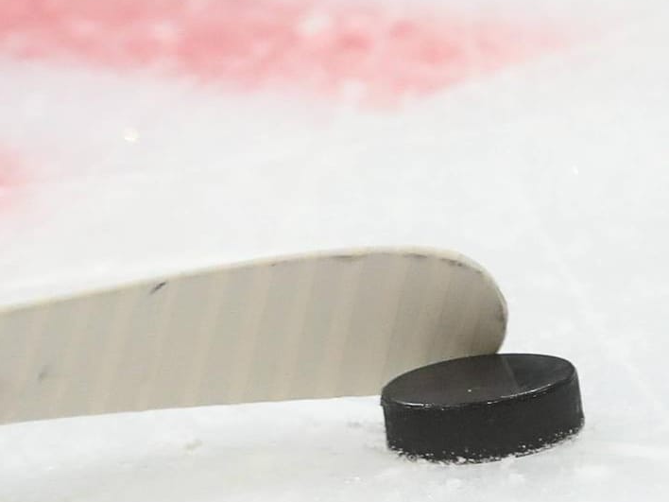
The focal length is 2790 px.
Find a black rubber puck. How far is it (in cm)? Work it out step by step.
Pixel: (482, 407)
Endpoints: (385, 419), (578, 397)
Size in pixels = sqrt((578 - 385)^2 + (419 - 397)^2) = 194 px
Physical size: about 7.6 cm
Distance from the camera = focal length * physical size / size in pixels = 2790 * 7.6 / 194 = 109.3 cm
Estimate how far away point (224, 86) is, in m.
1.614
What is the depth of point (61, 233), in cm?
147.7
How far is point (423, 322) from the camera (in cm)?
112.9
